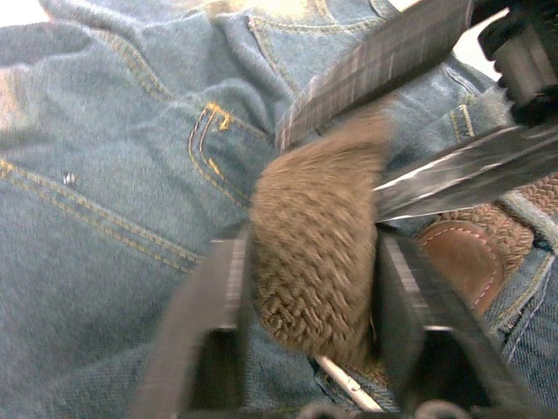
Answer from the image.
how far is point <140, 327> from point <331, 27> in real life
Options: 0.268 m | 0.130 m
0.268 m
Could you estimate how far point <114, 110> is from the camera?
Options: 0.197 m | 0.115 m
0.197 m
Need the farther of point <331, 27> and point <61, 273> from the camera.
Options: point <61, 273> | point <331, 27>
point <331, 27>
